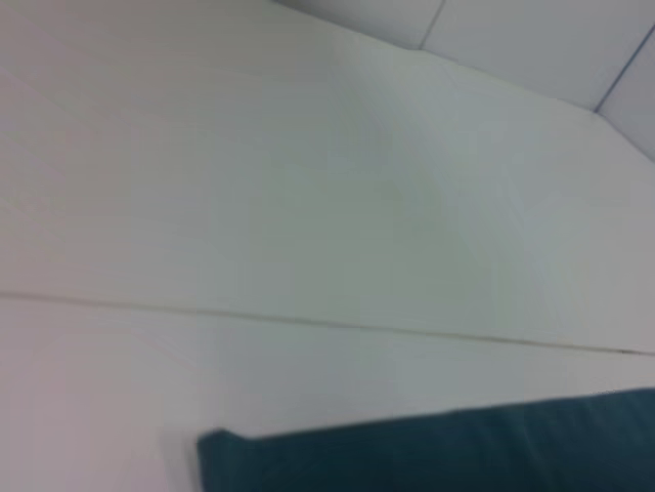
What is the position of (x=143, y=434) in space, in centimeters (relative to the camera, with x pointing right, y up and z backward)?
(-7.5, -7.8, -26.5)

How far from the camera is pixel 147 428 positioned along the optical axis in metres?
0.268

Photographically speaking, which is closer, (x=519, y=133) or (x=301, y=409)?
(x=301, y=409)

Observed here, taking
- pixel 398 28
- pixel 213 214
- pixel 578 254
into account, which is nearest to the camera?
pixel 213 214

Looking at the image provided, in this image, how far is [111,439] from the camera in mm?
258

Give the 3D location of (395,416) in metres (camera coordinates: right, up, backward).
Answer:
(0.039, -0.088, -0.332)

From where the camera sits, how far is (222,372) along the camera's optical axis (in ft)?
1.009

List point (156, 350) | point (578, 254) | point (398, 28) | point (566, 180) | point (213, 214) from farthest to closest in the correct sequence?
point (398, 28) > point (566, 180) > point (578, 254) > point (213, 214) > point (156, 350)

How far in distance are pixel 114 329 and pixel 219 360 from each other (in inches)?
2.07

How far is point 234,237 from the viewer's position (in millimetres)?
395

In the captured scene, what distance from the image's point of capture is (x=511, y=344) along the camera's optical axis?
1.418 feet

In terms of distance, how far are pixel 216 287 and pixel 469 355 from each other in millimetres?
169

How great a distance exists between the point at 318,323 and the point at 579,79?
887 mm

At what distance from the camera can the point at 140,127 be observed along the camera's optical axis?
448mm

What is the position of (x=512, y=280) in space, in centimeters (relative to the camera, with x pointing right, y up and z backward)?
(15.4, -2.4, -50.5)

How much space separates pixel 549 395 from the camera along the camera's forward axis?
0.404 meters

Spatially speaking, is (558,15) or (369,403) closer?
(369,403)

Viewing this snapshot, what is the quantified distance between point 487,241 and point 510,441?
225 millimetres

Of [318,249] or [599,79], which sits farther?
[599,79]

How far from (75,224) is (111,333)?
7.9cm

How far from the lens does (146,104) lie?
0.478 metres

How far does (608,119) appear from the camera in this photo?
109.4 centimetres

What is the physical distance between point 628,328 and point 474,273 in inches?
5.87
